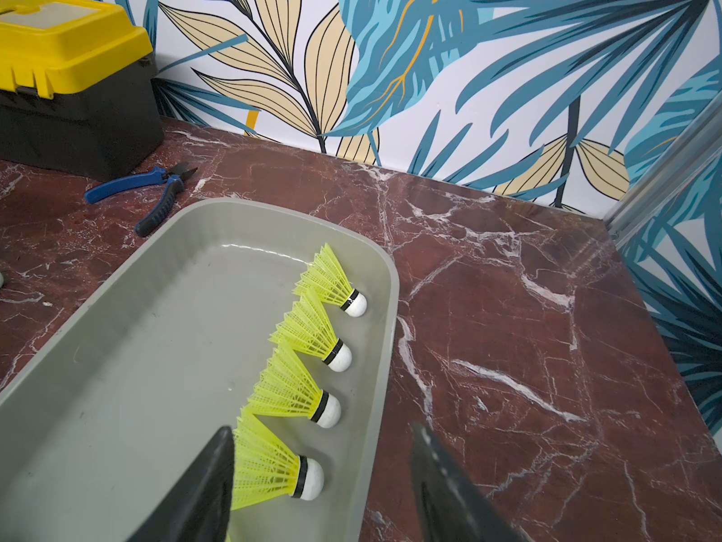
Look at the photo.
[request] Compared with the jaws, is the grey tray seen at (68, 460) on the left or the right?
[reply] Left.
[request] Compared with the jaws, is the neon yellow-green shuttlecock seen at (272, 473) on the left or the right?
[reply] Left.
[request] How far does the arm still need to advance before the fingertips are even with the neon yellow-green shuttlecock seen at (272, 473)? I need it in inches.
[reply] 2.8in ahead.
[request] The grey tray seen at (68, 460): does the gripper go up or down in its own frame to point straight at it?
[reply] You'd move down.
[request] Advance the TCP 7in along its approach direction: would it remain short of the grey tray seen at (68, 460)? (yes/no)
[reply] no
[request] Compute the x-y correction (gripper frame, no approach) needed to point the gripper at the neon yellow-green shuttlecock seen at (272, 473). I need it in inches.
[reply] Move 1.4in to the left and 5.2in down.
